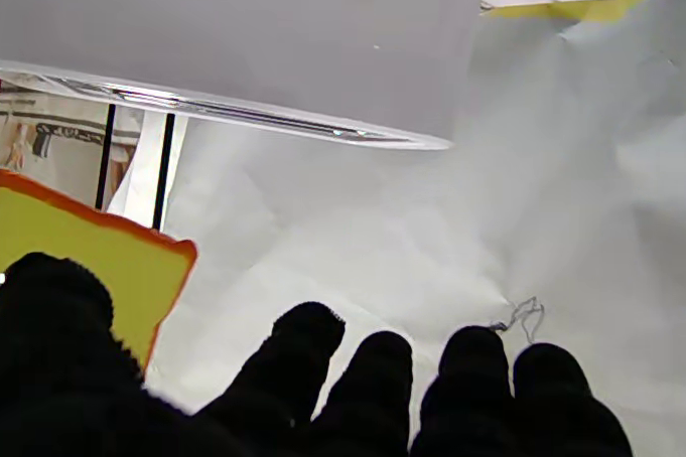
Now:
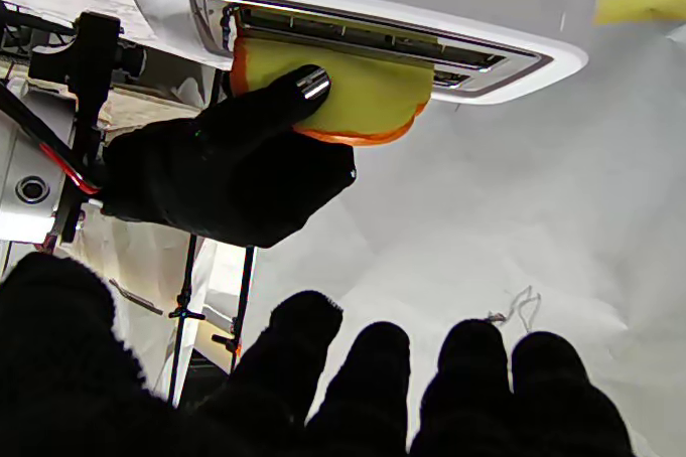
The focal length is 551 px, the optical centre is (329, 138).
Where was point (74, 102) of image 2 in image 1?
moved
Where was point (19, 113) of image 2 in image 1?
moved
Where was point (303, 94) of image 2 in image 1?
moved
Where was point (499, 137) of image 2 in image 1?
hidden
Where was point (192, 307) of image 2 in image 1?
hidden
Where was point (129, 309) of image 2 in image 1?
hidden
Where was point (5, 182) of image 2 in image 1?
moved
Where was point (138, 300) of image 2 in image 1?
hidden
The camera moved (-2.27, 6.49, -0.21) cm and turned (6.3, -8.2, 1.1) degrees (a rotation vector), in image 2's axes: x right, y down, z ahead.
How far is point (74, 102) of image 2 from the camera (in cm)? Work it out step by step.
Same point in image 1: it moved, so can't triangulate
Estimated depth ≈ 26.3 cm
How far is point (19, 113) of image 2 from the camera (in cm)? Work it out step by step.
Same point in image 1: it moved, so can't triangulate
Estimated depth ≈ 23.5 cm
